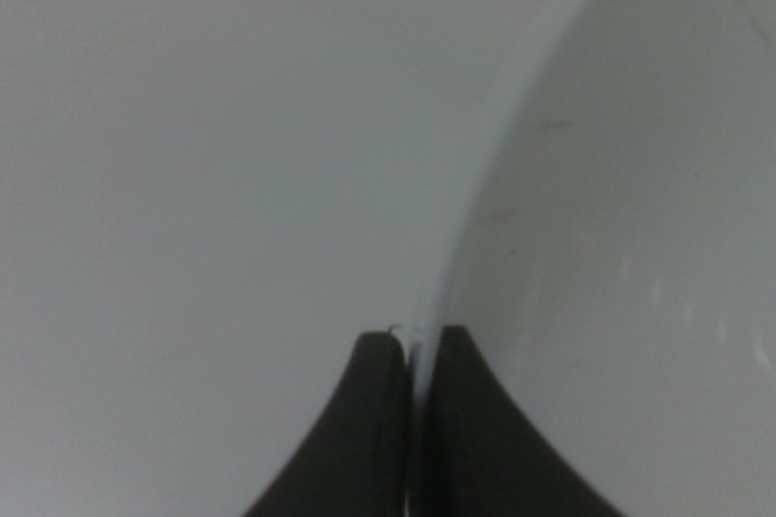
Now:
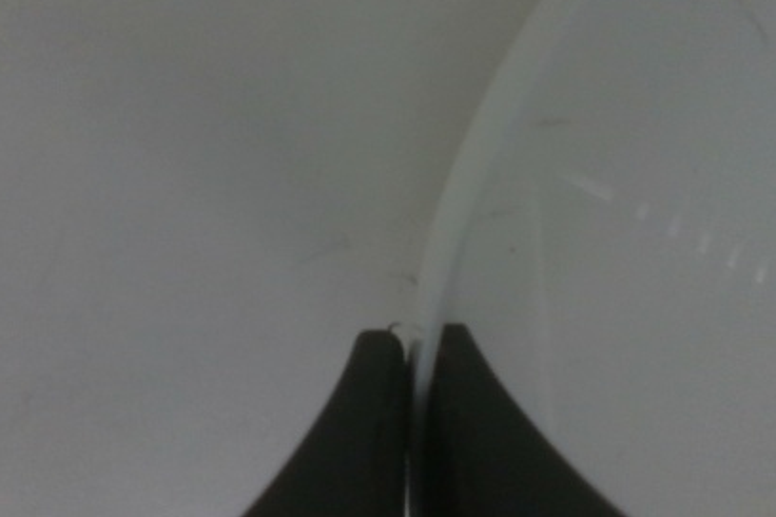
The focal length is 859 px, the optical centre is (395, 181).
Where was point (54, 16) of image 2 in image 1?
out of view
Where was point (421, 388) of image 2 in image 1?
on the gripper
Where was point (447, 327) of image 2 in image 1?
on the gripper
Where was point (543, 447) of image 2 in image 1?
on the gripper
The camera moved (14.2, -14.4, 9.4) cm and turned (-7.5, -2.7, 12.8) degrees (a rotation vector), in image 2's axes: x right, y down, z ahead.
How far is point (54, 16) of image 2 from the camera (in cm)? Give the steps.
In image 1: out of view, so can't triangulate
Depth by eye: about 11.9 cm
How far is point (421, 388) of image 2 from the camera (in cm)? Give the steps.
In image 1: it moves with the camera, so can't triangulate
Depth by eye: about 10.9 cm
